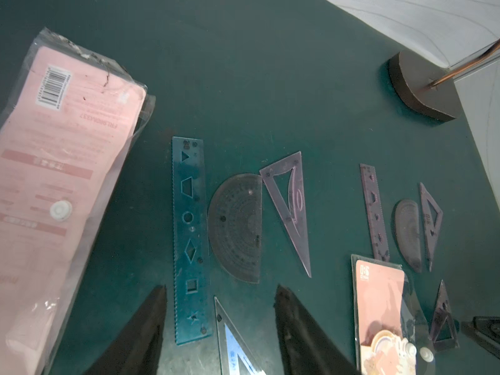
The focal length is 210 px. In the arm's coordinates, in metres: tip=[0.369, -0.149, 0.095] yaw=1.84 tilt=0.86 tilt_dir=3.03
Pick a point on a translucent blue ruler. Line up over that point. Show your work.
Translucent blue ruler: at (190, 235)
Going straight down, the gripper lands at: (181, 281)
Gap right in the picture ≈ 0.005 m
Gap up in the picture ≈ 0.035 m
Picture right, in the arm's axes = (cos(yaw), sin(yaw)) = (cos(1.84), sin(1.84)) = (-0.266, 0.964)
Picture up, in the arm's axes = (-sin(yaw), cos(yaw)) = (-0.964, -0.266)
Move = gap right × picture right + gap up × picture up = 0.005 × (-0.266, 0.964) + 0.035 × (-0.964, -0.266) = (-0.035, -0.004) m
New position = tip + move = (0.369, -0.149) + (-0.035, -0.004) = (0.334, -0.153) m
Length of the move = √((-0.035)² + (-0.004)²) = 0.035 m
Lined up already (within 0.02 m)? 0.035 ≥ 0.02, so no
